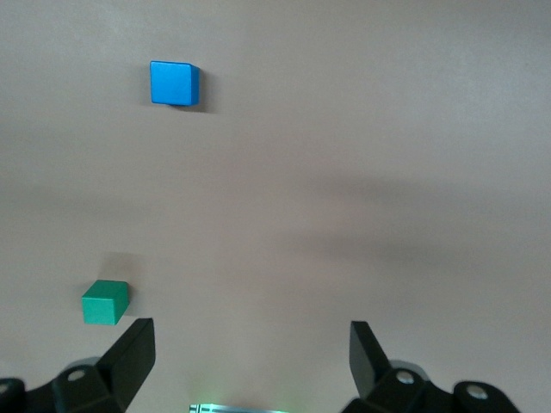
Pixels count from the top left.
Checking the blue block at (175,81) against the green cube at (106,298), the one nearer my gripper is the blue block.
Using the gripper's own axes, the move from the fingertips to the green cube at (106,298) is 24.7 cm left, 11.8 cm down and 33.0 cm forward.
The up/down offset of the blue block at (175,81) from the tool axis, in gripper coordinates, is 18.4 cm up.
